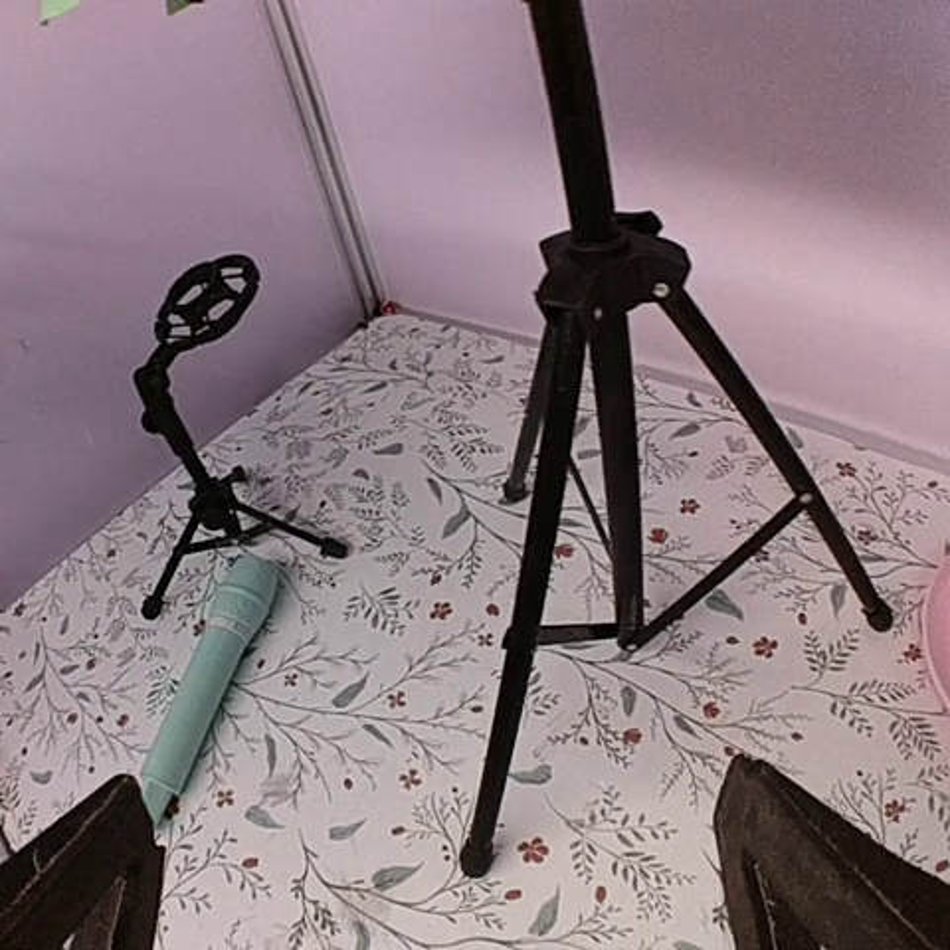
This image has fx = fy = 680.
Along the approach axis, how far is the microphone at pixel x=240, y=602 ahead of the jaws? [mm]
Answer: 356 millimetres
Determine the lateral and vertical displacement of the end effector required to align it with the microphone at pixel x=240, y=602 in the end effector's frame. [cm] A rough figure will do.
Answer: 15 centimetres to the left and 22 centimetres down
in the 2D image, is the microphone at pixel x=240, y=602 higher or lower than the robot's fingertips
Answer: higher
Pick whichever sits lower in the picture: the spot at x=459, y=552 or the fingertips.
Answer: the fingertips
